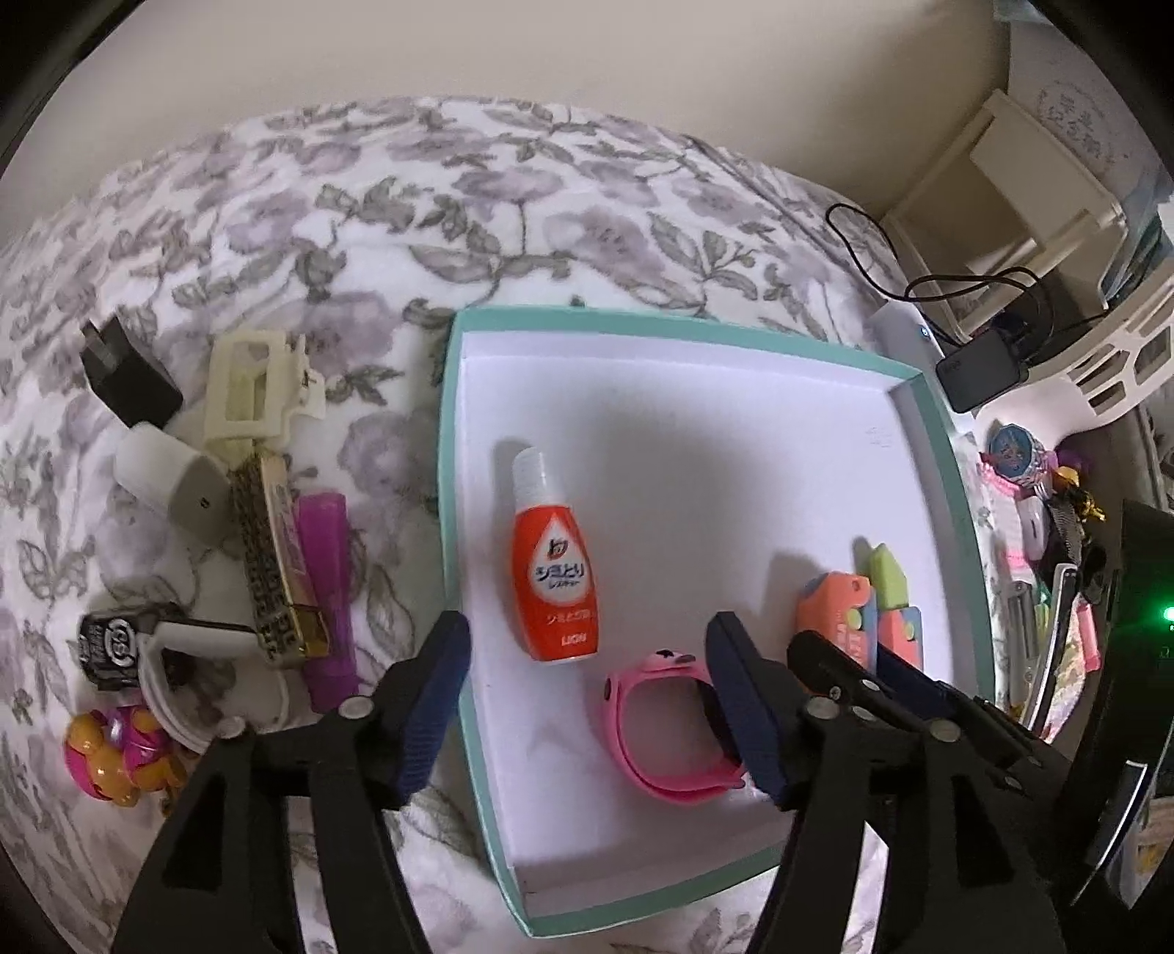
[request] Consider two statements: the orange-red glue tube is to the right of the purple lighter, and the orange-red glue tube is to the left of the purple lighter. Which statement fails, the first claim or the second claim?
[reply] The second claim.
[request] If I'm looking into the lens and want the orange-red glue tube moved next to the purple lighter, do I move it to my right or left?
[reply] Right.
